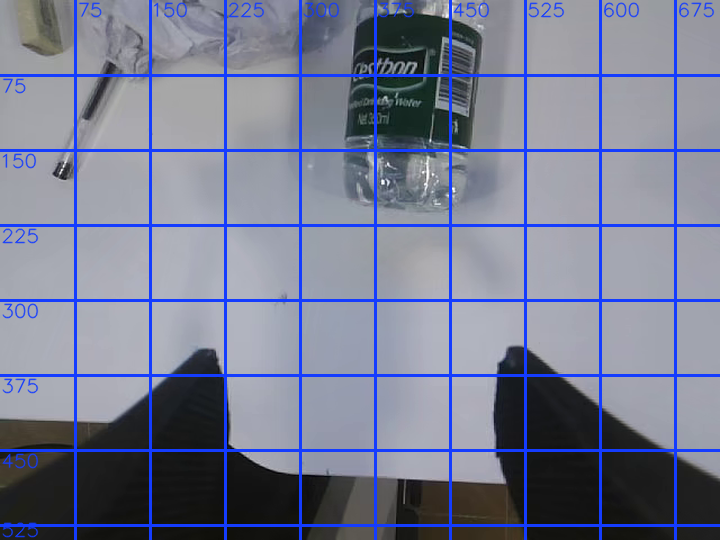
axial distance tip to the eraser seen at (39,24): 0.238 m
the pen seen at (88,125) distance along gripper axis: 0.230 m
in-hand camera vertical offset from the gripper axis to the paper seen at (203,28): 0.059 m up
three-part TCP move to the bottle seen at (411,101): 0.027 m right, then 0.031 m up, then 0.149 m forward
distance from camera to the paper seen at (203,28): 0.270 m
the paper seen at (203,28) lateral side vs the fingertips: Left
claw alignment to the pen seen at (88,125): 0.152 m left, then 0.004 m up
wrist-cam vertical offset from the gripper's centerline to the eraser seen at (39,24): 0.059 m up
